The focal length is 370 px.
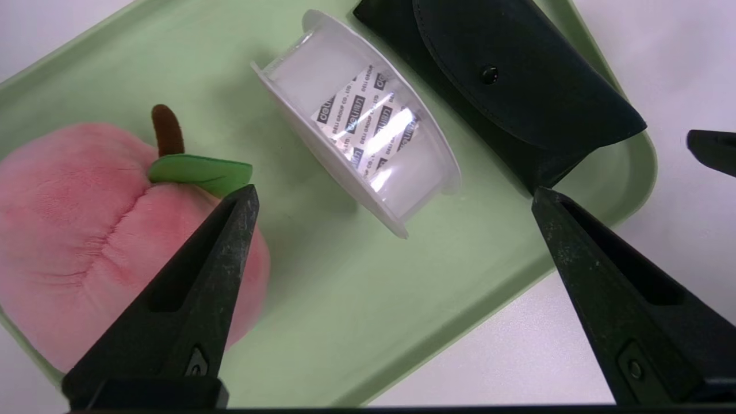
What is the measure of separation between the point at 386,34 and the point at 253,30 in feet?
0.26

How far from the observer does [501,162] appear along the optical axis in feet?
0.79

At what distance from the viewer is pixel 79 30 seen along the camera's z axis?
21.5 cm

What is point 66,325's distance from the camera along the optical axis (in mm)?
151

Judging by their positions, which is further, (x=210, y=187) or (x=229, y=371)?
(x=229, y=371)

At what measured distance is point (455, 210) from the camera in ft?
0.78

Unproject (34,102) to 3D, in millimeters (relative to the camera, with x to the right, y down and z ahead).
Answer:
(-192, -62, 212)

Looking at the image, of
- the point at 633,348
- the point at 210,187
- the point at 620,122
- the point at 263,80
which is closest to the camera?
the point at 633,348

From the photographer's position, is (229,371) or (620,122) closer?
(620,122)

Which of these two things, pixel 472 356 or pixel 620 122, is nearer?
pixel 620 122

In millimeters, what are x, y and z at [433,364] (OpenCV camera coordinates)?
(44, 103, 244)

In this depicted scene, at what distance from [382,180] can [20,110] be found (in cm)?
22.3

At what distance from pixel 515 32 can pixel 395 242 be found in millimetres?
136

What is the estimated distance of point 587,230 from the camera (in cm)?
9.8

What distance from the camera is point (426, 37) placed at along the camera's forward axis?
20.1 cm

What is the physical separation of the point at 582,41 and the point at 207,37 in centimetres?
23.4

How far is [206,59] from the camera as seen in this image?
0.724ft

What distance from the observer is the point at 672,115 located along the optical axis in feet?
0.82

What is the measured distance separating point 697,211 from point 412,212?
23.4 centimetres

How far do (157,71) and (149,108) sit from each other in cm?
2.2

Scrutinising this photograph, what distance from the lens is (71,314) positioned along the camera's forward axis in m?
0.15

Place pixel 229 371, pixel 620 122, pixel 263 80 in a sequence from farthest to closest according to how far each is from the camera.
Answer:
pixel 229 371
pixel 620 122
pixel 263 80

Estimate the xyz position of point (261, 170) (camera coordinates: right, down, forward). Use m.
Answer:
(-0.064, -0.024, 0.227)
